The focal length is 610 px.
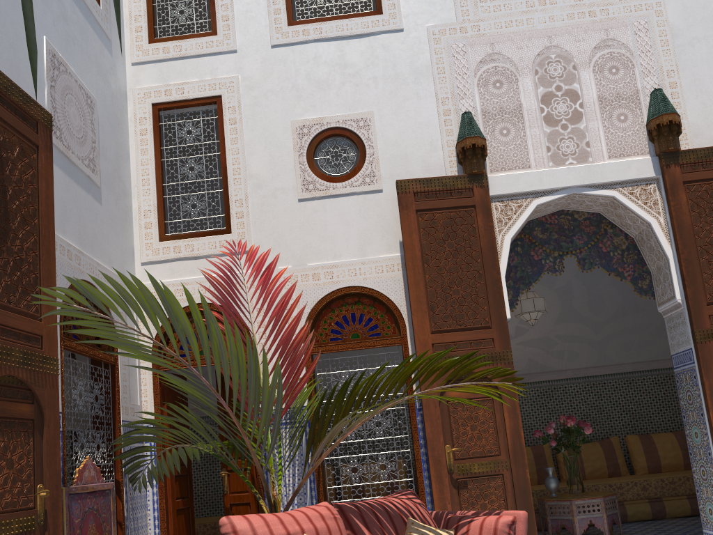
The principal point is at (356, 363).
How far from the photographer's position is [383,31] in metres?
4.09

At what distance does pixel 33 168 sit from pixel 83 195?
0.70 metres

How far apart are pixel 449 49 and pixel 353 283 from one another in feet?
5.62

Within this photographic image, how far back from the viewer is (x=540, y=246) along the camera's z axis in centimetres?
408

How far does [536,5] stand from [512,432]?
111 inches

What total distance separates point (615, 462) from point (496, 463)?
2.57m

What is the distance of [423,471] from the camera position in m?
3.64

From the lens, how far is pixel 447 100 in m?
3.98

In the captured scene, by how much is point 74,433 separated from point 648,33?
15.7ft

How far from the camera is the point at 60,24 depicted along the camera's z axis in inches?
128

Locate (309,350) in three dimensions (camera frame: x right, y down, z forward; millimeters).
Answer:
(-221, -62, 2874)

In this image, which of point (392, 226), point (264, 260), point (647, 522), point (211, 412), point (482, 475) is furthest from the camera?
point (647, 522)

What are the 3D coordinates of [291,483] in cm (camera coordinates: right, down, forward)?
(-39, 72, 367)

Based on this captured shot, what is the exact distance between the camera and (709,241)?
3.70 metres

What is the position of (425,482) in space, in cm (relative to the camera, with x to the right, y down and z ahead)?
(41, 70, 363)

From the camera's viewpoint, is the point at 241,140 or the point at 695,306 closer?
the point at 695,306

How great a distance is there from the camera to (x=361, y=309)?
3.83m

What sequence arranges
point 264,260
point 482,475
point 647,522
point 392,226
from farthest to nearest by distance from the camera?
point 647,522 > point 392,226 > point 482,475 > point 264,260

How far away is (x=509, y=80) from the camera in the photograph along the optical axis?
3983 millimetres

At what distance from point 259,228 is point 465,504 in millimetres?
2135

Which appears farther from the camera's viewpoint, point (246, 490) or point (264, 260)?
point (246, 490)

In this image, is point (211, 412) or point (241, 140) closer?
point (211, 412)

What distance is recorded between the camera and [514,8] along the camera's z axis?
406 cm
